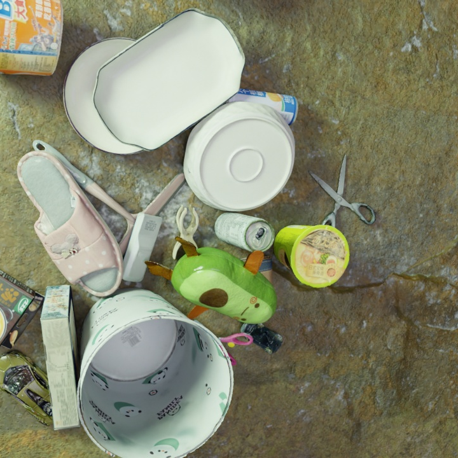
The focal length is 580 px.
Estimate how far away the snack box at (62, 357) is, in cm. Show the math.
Endpoints: (53, 285), (70, 427)
Real size ≈ 23.4 cm
Apparent size = √((70 - 53)² + (427 - 285)²) = 143 px
Depth = focal length · real size / apparent size = 580 · 23.4 / 143 = 94.9 cm
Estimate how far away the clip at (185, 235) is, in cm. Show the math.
Endpoints: (181, 205), (175, 259)
Real size ≈ 9.8 cm
Apparent size = √((181 - 175)² + (259 - 205)²) = 54 px
Depth = focal length · real size / apparent size = 580 · 9.8 / 54 = 105.3 cm
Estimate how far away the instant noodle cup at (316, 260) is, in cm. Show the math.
Endpoints: (274, 253), (349, 253)
Real size ≈ 13.8 cm
Apparent size = 349 - 274 = 75 px
Depth = focal length · real size / apparent size = 580 · 13.8 / 75 = 106.7 cm
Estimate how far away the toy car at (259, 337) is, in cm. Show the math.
Endpoints: (244, 323), (279, 348)
Real size ≈ 8.3 cm
Apparent size = √((279 - 244)² + (348 - 323)²) = 43 px
Depth = focal length · real size / apparent size = 580 · 8.3 / 43 = 112.0 cm
